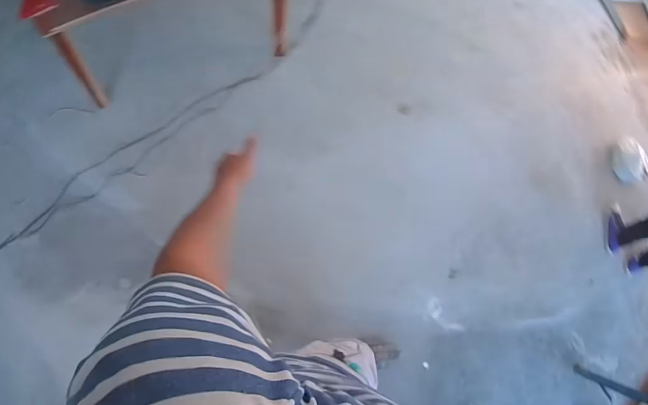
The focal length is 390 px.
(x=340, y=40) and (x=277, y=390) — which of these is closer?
(x=277, y=390)

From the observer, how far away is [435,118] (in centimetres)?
161.4

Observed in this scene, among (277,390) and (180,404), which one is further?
(277,390)

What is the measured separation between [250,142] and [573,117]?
1.80 metres

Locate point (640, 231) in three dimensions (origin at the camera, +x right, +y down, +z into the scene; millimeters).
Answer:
(1519, 173, 1404)

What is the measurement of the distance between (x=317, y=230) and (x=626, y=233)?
4.844 ft

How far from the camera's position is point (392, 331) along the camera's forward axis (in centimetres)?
135.2

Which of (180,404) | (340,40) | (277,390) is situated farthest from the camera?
(340,40)

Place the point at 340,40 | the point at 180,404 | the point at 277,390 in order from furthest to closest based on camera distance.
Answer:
1. the point at 340,40
2. the point at 277,390
3. the point at 180,404

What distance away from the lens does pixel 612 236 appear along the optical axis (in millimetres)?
1478

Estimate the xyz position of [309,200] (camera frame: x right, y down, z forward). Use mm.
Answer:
(-55, -7, 1441)

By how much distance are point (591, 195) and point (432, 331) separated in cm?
103.3

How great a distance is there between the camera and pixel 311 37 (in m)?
1.60

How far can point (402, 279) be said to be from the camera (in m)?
1.42

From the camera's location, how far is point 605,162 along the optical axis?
5.191 ft

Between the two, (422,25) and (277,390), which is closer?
(277,390)

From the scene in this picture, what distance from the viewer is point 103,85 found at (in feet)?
4.50

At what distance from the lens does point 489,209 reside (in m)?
1.49

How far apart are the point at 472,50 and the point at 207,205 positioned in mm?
1738

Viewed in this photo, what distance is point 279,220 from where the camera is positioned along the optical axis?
4.601 feet

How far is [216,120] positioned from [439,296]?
1.11 metres

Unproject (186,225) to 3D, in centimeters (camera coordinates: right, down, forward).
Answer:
(-16.9, 3.0, 45.4)

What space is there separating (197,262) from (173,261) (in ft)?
0.09
